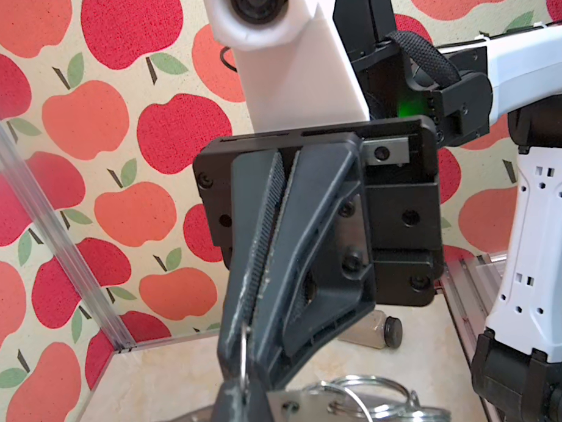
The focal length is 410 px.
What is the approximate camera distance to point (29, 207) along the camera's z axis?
82.4cm

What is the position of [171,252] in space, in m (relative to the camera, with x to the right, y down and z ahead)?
(-0.240, 0.079, 0.873)

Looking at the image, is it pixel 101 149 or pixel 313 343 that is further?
pixel 101 149

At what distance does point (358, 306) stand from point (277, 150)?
64 mm

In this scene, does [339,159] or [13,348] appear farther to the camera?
[13,348]

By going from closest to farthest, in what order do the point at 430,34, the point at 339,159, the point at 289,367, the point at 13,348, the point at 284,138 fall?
the point at 289,367
the point at 339,159
the point at 284,138
the point at 430,34
the point at 13,348

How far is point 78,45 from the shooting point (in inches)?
26.42

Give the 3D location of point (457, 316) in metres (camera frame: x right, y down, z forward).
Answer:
(0.277, 0.153, 0.712)

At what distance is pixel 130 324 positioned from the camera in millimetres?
997

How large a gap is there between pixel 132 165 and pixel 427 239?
2.332 ft

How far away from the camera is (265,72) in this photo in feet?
0.530

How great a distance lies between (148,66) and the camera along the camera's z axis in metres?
0.677

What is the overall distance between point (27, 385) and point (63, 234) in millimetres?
279

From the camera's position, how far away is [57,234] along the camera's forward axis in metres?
0.861

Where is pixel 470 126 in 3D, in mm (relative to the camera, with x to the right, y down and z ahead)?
(120, -52, 272)

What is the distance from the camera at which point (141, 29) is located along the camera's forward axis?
0.646m

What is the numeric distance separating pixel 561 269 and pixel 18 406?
85.6cm

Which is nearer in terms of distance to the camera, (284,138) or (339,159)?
(339,159)

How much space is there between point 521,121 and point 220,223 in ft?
1.271

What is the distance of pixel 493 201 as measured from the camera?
0.742 meters

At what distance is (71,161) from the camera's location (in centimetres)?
79.0

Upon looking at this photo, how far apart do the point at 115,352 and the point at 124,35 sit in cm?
69.3

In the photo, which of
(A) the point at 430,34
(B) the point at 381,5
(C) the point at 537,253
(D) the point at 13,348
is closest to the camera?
(B) the point at 381,5
